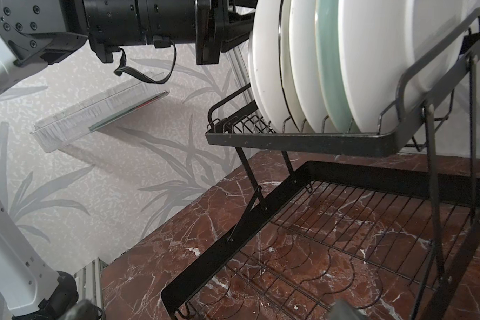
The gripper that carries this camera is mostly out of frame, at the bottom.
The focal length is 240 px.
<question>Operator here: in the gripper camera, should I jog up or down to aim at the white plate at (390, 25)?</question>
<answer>Up</answer>
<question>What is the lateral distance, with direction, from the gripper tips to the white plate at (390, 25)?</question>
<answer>12.1 centimetres right</answer>
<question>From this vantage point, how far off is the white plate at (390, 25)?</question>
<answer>16.1 centimetres</answer>
